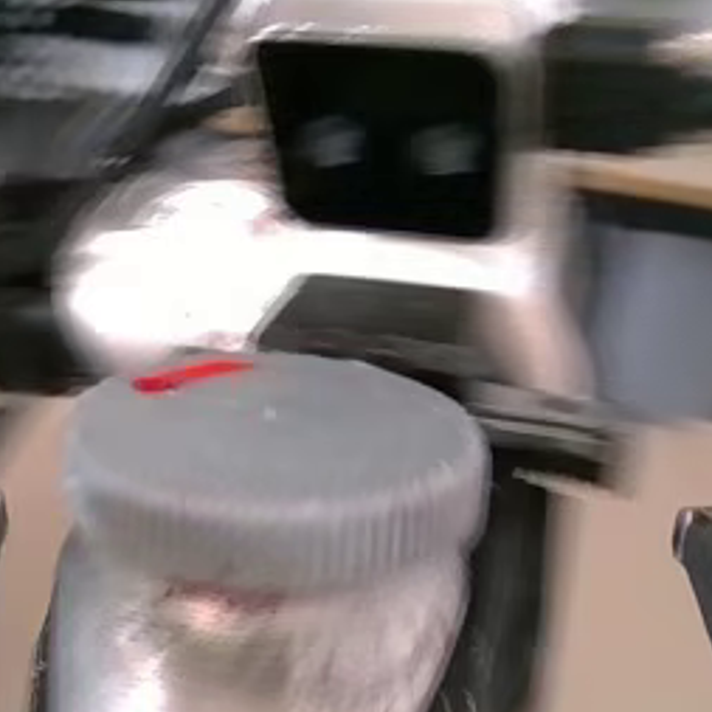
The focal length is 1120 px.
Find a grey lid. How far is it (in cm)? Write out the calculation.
Pixel: (296, 471)
Opposite edges: (66, 472), (485, 472)
Apparent span = 485 − 66 = 419 px
Physical span ≈ 4.1 cm
Distance from the camera = focal length × physical span ÷ apparent span = 1120 × 4.1 ÷ 419 = 11.0 cm
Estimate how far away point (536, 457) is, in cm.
16.6
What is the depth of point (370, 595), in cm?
10.4
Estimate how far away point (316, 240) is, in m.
0.192
